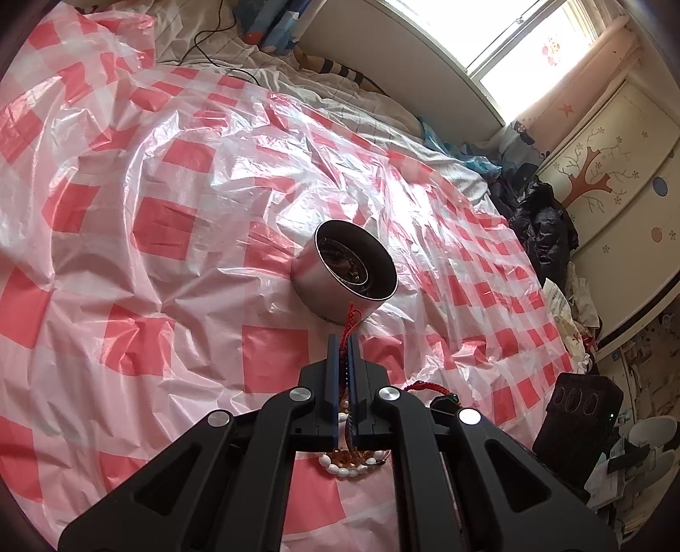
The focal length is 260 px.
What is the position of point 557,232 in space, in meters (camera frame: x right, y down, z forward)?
(0.885, -0.178, 0.770)

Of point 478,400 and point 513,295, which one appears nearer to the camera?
point 478,400

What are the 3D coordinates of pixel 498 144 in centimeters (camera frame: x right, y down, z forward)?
(87.3, -71.7, 109.3)

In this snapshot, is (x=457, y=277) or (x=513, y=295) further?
(x=513, y=295)

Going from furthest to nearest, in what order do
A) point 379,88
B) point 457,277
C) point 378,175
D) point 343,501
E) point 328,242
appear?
point 379,88, point 378,175, point 457,277, point 328,242, point 343,501

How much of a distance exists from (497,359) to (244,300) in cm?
41.9

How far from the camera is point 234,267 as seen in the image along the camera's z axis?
8.34 inches

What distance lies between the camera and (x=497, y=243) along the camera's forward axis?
0.76 meters

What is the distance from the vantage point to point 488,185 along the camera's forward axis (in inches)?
41.27

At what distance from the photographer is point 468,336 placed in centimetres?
37.5

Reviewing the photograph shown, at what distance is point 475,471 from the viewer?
0.144 ft

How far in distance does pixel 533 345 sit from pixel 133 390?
2.332ft

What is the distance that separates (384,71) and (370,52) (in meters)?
0.11

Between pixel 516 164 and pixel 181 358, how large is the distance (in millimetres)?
1559

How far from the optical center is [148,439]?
0.10 metres

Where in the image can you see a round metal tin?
(347, 274)

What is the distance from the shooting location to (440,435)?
63 mm

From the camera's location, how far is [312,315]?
235 millimetres
